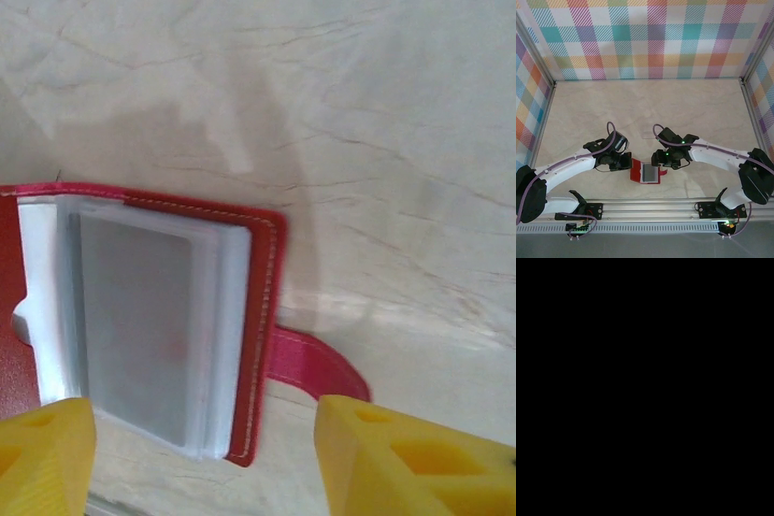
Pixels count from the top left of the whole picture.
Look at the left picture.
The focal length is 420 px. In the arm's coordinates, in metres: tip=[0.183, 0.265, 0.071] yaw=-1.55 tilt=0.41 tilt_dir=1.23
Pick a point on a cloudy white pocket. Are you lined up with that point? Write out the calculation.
Cloudy white pocket: at (223, 324)
Where the gripper would land: (265, 314)
Offset right in the image ≈ -0.014 m
Offset up in the image ≈ -0.004 m
Image right, in the arm's axes = (cos(yaw), sin(yaw)) = (cos(-1.55), sin(-1.55)) = (0.021, -1.000)
Image up, in the arm's axes = (-sin(yaw), cos(yaw)) = (1.000, 0.021)
Move = offset right * image right + offset up * image up = -0.014 * (0.021, -1.000) + (-0.004) * (1.000, 0.021) = (-0.004, 0.014) m
Goal = tip + move = (0.183, 0.265) + (-0.004, 0.014) = (0.179, 0.279) m
Distance to move = sqrt((-0.004)^2 + 0.014^2) = 0.015 m
Lined up (within 0.02 m)? 0.015 < 0.02, so yes
